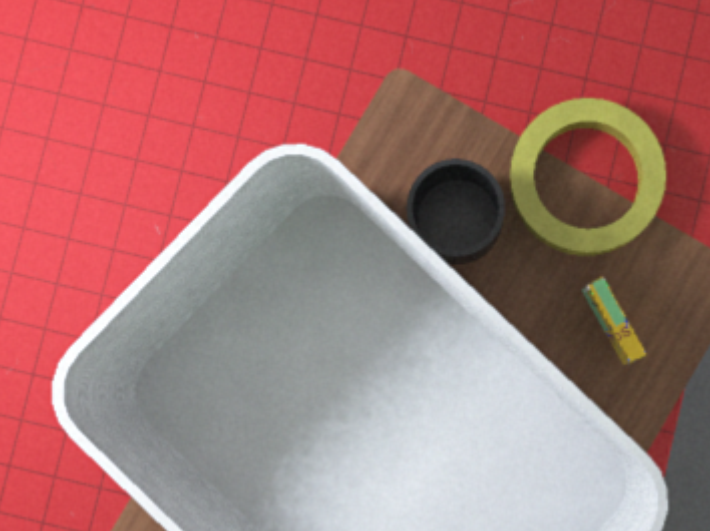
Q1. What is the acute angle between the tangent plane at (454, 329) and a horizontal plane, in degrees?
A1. 0

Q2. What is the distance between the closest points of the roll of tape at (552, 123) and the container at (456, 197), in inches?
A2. 0.4

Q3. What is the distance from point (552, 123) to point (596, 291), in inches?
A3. 4.9

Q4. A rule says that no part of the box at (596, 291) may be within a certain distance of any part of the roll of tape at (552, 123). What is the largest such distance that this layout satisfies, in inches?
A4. 0.8

